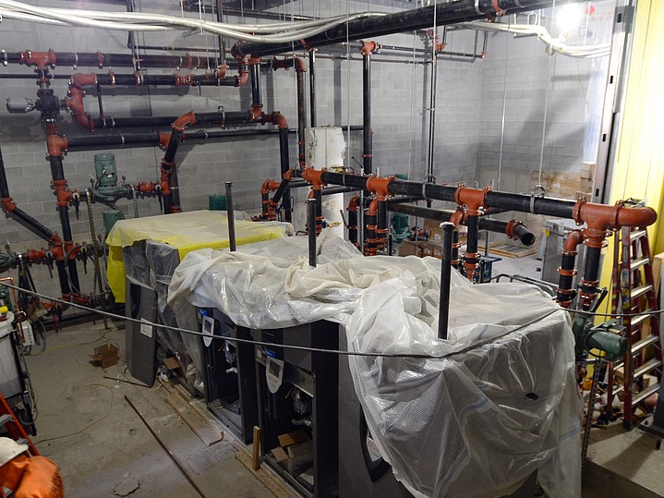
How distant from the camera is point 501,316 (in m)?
2.43

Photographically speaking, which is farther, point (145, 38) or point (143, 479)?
point (145, 38)

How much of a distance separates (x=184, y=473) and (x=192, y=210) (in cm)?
412

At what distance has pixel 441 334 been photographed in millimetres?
2114

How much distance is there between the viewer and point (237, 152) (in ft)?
23.0

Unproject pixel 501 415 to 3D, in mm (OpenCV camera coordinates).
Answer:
(703, 695, 2106)

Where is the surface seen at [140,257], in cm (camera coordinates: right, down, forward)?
(-168, 8, 440)

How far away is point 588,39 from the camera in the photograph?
7.86 meters

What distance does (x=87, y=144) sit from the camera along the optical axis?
5.73 m

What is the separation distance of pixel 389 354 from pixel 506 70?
740 centimetres

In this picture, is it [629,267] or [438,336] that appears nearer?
[438,336]

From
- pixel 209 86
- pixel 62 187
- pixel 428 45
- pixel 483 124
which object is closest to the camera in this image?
pixel 62 187

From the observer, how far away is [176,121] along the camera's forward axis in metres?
6.03

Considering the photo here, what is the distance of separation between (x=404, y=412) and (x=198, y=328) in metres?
2.15

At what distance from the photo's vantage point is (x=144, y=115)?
20.4ft

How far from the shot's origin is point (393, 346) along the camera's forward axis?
2122 mm

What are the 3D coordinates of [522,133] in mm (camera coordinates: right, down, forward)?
(3305, -1991, 9160)

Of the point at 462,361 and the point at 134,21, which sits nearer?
the point at 462,361

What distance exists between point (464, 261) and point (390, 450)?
75.7 inches

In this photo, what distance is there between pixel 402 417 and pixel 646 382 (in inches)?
119

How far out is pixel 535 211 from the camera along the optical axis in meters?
3.26

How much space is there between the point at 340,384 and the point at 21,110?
4.72 metres

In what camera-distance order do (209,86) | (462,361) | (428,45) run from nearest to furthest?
(462,361) → (209,86) → (428,45)
